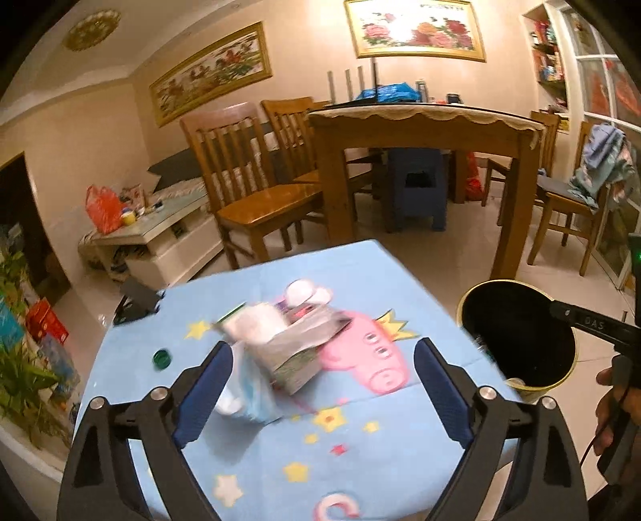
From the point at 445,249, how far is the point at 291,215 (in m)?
0.916

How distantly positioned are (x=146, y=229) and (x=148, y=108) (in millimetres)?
2921

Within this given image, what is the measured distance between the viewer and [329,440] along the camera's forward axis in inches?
7.83

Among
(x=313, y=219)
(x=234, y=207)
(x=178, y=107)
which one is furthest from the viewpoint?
(x=178, y=107)

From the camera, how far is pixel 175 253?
1260mm

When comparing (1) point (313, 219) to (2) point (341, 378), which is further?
(1) point (313, 219)

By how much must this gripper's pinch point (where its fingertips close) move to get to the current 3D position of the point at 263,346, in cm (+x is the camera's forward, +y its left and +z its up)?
(10.1, 5.7, -3.4)

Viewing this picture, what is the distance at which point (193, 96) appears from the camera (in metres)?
2.080

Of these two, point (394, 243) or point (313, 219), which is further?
point (394, 243)

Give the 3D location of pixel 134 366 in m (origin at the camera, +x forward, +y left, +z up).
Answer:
(0.307, 0.317, -0.153)

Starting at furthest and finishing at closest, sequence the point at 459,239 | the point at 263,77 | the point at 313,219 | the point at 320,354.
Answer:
the point at 263,77 > the point at 459,239 > the point at 313,219 > the point at 320,354

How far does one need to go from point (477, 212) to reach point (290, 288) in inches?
73.93

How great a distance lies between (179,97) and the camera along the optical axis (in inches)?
82.79

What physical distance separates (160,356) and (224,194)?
0.959 m

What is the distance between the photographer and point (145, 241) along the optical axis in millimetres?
1039

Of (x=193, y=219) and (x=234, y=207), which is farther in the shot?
(x=193, y=219)

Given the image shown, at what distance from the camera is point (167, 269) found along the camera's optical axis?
47.71 inches

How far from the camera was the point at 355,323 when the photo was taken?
0.334 metres

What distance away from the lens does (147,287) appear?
446mm

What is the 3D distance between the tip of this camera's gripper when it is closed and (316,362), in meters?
0.128

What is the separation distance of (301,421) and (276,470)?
61mm

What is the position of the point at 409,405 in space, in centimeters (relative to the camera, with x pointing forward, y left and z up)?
(21.7, -9.1, -13.3)

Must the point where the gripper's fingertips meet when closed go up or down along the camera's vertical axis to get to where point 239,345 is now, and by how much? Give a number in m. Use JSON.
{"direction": "down", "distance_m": 0.035}

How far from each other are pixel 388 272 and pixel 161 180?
3475mm

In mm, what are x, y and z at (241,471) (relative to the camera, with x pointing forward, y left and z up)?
(178, 80, -195)

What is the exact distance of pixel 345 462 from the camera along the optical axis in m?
0.177

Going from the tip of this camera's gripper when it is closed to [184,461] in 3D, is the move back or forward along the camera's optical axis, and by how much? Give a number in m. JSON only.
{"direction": "back", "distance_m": 0.088}
